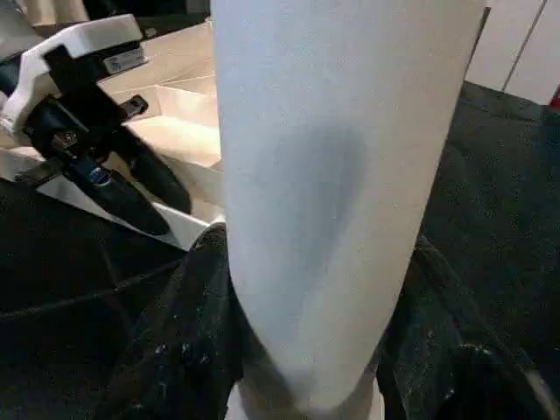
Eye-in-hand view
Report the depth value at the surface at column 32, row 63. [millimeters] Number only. 191
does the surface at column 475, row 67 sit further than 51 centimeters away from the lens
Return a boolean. true
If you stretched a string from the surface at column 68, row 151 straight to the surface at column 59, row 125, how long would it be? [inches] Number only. 0.7
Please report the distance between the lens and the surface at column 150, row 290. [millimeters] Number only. 238
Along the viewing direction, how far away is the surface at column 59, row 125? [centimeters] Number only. 21.4
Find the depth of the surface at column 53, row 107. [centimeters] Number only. 21.2
